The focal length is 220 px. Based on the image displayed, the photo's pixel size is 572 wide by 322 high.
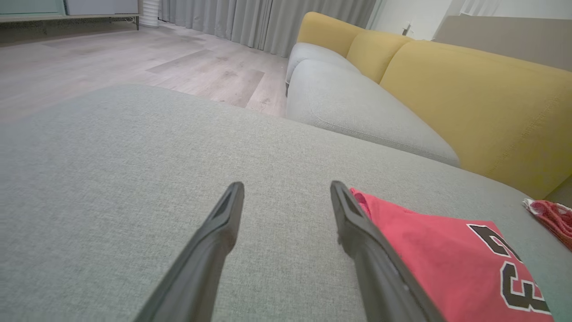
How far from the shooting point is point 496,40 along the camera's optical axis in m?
1.05

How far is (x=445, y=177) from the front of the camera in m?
0.42

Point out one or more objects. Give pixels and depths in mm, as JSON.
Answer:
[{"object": "jersey", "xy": [447, 255], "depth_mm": 192}]

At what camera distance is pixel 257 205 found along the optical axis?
230 mm

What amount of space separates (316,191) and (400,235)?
105 mm

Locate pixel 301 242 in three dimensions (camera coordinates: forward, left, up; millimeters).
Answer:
(210, -15, -69)

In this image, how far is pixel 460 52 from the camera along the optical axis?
92.8 cm

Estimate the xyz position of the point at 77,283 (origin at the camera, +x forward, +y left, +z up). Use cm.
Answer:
(14.3, 14.4, -7.8)

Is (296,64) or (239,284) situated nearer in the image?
(239,284)

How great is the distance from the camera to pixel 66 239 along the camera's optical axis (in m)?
0.16

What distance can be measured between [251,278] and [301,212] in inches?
3.44

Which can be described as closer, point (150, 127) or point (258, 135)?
point (150, 127)

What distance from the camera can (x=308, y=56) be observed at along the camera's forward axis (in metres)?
1.63

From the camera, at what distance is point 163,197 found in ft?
0.69

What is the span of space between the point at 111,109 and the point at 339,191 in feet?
1.21

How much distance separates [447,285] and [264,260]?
0.517 feet

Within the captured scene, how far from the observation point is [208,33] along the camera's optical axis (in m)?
3.29

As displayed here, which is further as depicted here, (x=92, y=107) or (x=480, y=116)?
(x=480, y=116)
